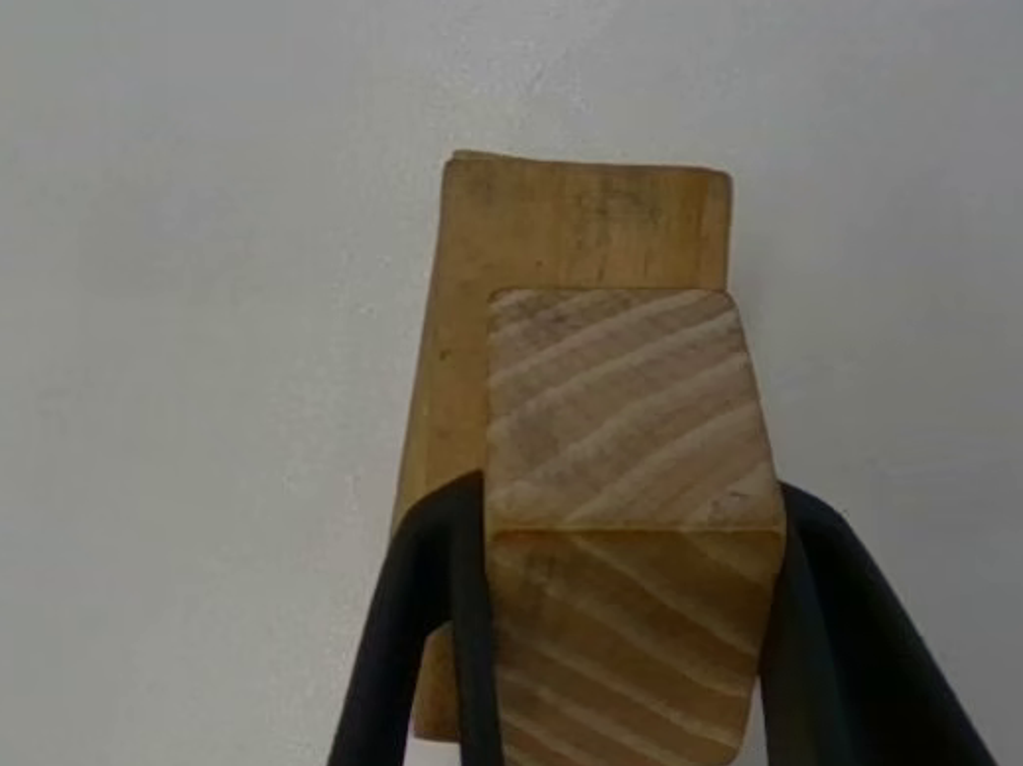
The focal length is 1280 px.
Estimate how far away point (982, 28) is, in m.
0.162
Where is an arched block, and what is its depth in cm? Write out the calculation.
Location: (635, 516)
Edges: (485, 533), (784, 527)
Size in pixels = √((784 - 485)² + (533 - 527)²) = 299 px
Actual size ≈ 2.4 cm
Distance from the camera = focal length × actual size / size in pixels = 1280 × 2.4 / 299 = 10.3 cm
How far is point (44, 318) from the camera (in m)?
0.171
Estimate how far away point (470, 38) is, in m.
0.165
